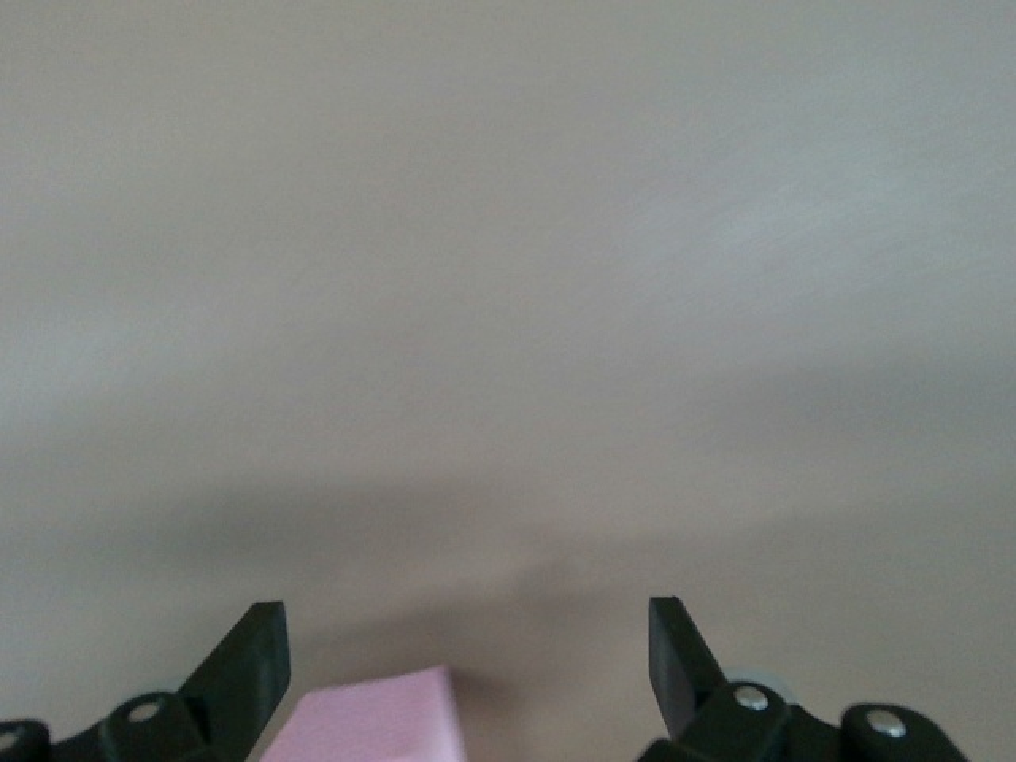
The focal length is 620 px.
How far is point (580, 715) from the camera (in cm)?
25.1
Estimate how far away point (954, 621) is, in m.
0.243
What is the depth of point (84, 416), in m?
0.258
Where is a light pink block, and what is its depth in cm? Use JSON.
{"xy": [397, 718], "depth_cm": 22.8}
